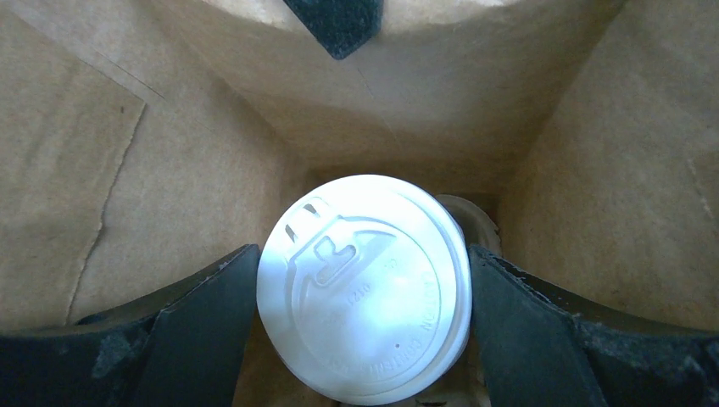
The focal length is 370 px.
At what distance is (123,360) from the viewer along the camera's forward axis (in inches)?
2.57

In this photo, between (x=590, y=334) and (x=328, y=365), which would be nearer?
(x=590, y=334)

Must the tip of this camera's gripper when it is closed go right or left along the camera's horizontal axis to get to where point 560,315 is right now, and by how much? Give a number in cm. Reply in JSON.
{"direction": "right", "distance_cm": 4.3}

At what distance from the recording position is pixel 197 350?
94 mm

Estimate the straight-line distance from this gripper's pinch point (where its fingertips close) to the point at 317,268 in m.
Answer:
0.020

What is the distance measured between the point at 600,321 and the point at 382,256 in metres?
0.074

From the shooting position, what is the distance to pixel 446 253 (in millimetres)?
129

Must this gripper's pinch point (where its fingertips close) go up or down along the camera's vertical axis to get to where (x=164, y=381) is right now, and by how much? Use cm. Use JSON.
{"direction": "down", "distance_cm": 2.0}

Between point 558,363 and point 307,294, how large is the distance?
0.089 metres

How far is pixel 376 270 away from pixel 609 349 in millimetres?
82

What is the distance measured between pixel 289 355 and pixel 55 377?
0.097 metres

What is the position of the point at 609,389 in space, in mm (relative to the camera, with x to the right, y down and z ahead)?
(42, 31, 61)

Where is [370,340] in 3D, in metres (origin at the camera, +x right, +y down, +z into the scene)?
(0.003, 0.050, 0.137)

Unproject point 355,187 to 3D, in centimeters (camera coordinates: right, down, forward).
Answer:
(-0.3, -0.7, 13.5)

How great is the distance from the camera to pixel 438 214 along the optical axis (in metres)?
0.129

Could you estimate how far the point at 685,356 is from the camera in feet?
0.153

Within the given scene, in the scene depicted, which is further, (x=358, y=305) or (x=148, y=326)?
(x=358, y=305)

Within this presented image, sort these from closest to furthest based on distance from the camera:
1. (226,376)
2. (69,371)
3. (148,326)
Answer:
(69,371)
(148,326)
(226,376)

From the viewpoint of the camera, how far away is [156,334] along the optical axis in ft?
0.247

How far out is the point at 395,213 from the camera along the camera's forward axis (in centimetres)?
13.2

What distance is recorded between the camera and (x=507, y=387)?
0.104 meters

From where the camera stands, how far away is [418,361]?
13.3cm

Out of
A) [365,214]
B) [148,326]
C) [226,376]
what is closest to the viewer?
[148,326]

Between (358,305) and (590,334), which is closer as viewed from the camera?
(590,334)

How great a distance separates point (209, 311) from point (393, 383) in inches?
2.82

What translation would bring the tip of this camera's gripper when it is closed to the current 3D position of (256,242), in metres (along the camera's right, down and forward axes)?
(-0.044, -0.004, 0.004)

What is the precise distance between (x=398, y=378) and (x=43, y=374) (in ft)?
0.356
